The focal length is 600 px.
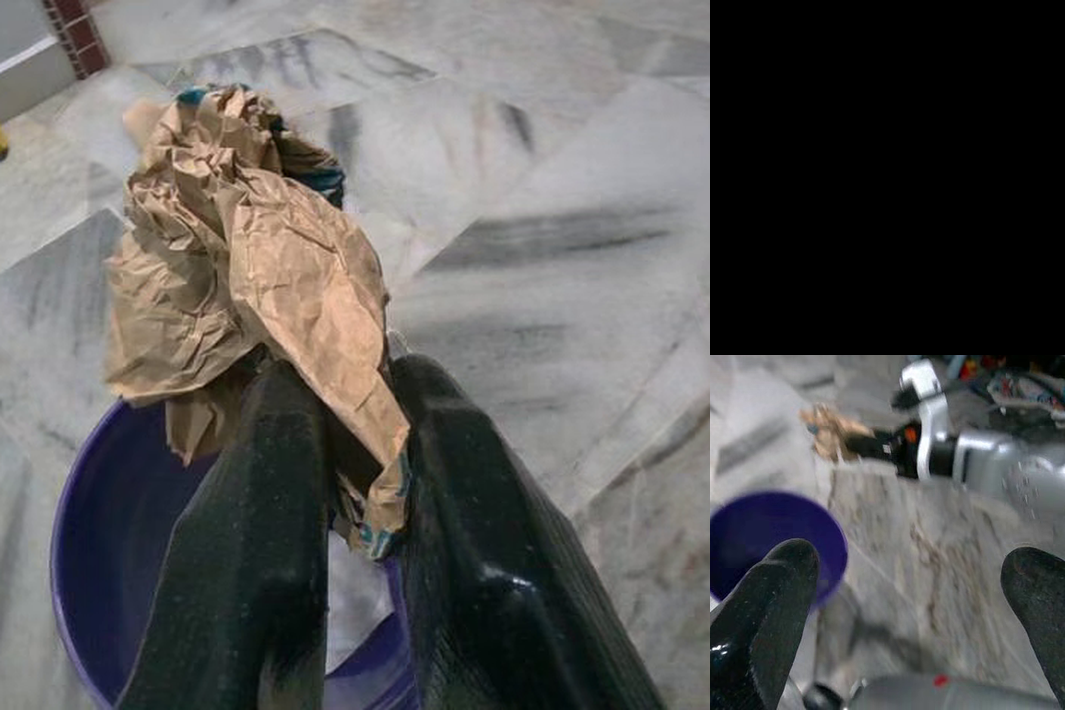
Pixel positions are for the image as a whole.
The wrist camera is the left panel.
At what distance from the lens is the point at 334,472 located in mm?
73

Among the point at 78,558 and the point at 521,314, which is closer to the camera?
the point at 78,558

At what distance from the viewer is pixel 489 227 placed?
931mm

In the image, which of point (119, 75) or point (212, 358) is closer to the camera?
point (212, 358)

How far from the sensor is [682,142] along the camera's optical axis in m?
1.012

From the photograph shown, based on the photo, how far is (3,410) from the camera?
0.803 meters

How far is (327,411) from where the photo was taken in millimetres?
75

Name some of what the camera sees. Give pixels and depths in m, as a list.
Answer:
- crumpled brown paper wad [244,281]: 0.093 m

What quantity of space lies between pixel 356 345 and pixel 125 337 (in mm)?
58

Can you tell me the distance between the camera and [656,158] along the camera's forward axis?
3.263ft

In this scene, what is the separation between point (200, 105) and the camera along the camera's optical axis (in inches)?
4.64

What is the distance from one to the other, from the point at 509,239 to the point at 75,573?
0.751 m

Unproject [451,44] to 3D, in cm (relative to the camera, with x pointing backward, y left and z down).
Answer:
(-115.4, -18.6, -59.9)

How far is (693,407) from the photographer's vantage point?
79.5cm

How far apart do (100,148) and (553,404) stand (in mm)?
880

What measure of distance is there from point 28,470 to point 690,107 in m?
1.196

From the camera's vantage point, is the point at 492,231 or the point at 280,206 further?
the point at 492,231

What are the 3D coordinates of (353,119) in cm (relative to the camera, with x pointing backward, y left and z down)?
(-105.7, 0.5, -42.0)
